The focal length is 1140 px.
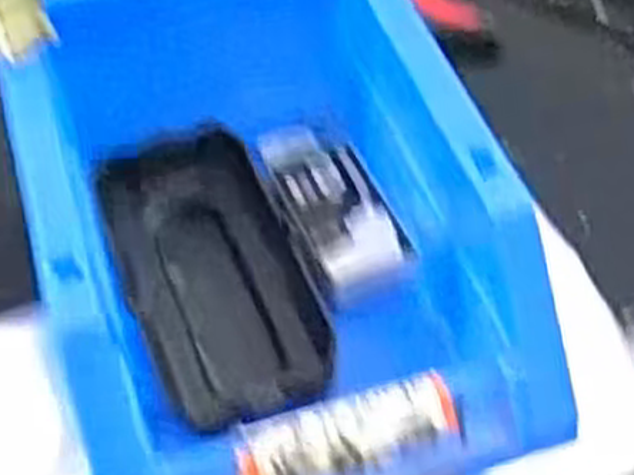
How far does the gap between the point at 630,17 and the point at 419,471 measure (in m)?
0.244

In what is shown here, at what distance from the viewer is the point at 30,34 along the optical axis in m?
0.335

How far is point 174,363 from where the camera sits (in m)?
0.343

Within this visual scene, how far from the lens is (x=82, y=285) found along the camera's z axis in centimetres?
28.6

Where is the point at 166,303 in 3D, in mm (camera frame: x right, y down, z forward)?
(-47, 21, 363)

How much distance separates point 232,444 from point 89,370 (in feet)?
0.131

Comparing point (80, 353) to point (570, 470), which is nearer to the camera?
point (80, 353)

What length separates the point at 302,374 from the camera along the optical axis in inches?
13.38

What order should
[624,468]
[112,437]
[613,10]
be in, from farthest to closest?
[613,10] → [624,468] → [112,437]

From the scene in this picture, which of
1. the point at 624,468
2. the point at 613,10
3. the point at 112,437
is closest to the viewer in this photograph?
the point at 112,437

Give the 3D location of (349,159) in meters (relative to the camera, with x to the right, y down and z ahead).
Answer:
(0.011, -0.027, 0.388)

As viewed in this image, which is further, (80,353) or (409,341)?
(409,341)

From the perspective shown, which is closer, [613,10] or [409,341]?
[409,341]

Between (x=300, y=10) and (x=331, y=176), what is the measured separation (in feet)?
0.216

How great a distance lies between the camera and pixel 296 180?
15.00 inches

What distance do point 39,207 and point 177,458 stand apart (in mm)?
75

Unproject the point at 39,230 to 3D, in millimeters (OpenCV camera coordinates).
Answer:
(-71, -2, 295)

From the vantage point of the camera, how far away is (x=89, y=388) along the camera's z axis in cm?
27.9

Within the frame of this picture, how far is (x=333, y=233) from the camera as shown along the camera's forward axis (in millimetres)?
365

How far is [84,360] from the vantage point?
281mm

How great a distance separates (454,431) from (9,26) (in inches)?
6.70

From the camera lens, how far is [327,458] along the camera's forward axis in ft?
0.956
